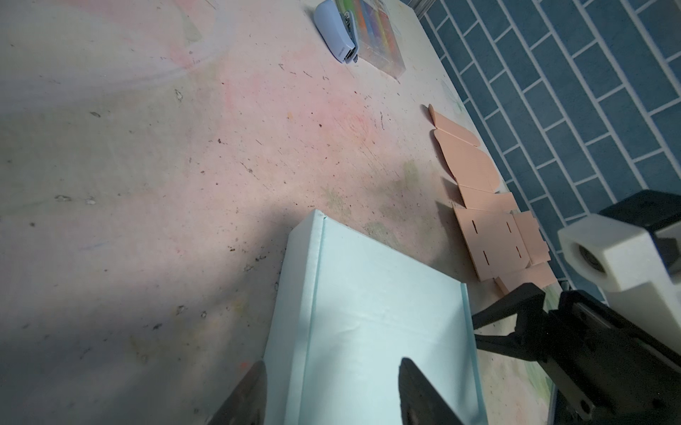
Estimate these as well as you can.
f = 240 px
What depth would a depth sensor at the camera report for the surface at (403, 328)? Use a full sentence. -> The distance from the camera to the surface at (403, 328) is 0.148 meters.
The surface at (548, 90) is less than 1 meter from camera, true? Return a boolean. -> True
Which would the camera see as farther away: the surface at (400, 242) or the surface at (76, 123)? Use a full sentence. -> Looking at the surface at (400, 242) and the surface at (76, 123), the one further back is the surface at (400, 242).
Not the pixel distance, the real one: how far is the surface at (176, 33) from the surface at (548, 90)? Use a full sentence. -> The surface at (176, 33) and the surface at (548, 90) sit about 0.687 meters from each other.
